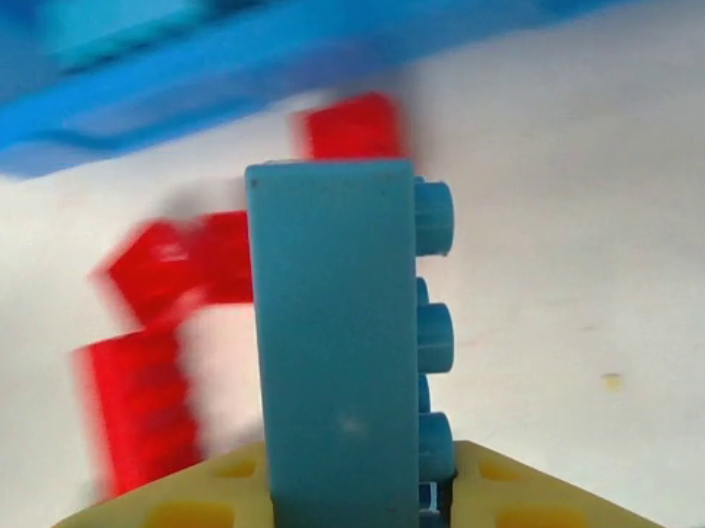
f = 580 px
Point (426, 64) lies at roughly 196 millimeters from the camera.
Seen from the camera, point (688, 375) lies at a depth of 168 millimeters.
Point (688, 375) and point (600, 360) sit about 24 millimeters from each other.
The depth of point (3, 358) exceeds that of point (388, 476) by 190 millimeters.
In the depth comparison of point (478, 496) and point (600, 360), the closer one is point (478, 496).
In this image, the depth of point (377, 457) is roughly 70 millimeters.
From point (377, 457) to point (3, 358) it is 251 millimeters.
